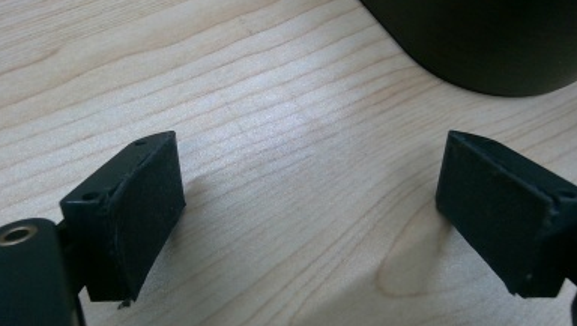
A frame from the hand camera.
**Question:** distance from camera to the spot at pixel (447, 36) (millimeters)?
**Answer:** 105 millimeters

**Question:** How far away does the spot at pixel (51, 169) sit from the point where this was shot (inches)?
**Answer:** 4.1 inches

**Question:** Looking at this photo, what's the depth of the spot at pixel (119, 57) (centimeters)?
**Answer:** 12.3 centimeters

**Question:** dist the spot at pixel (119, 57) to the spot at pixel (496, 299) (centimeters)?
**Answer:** 14.9 centimeters

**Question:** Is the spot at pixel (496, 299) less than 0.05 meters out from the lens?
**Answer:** No

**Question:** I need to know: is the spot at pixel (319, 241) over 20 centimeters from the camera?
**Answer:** No

